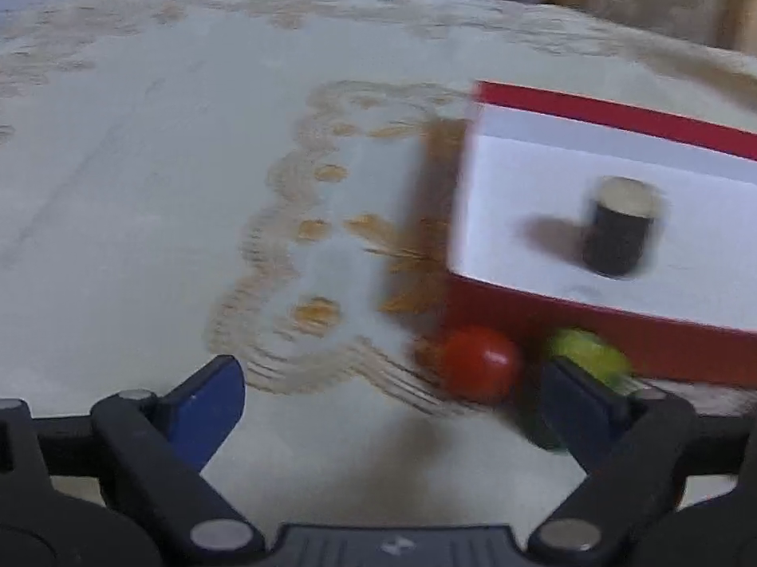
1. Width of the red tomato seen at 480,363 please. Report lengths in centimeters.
3.0
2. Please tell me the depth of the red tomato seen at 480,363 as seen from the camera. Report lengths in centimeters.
19.1
